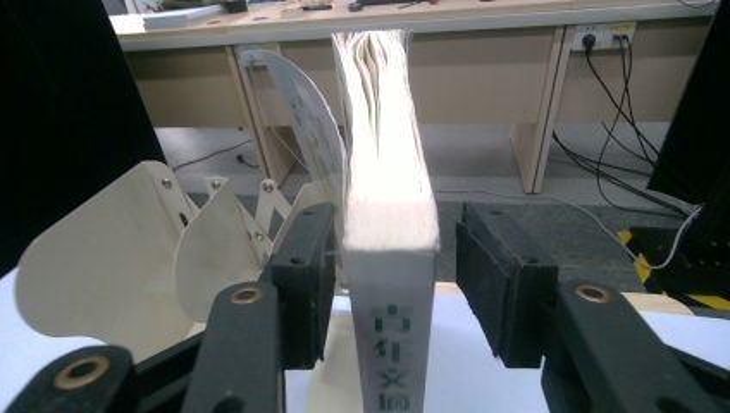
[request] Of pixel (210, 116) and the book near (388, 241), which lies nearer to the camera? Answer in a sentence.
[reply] Between pixel (210, 116) and the book near (388, 241), the one that comes first in depth is the book near (388, 241).
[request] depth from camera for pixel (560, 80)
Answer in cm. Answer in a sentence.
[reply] Looking through the camera, pixel (560, 80) is about 133.2 centimeters away.
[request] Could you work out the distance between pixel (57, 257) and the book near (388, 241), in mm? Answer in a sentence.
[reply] The distance from pixel (57, 257) to the book near (388, 241) is 275 millimeters.
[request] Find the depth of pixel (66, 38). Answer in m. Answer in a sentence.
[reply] Relative to the camera, pixel (66, 38) sits at a depth of 1.103 meters.
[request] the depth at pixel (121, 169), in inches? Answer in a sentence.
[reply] Measured from the camera, pixel (121, 169) is 53.5 inches away.
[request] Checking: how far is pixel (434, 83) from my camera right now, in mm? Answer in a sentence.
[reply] Pixel (434, 83) sits 1406 millimeters from the camera.
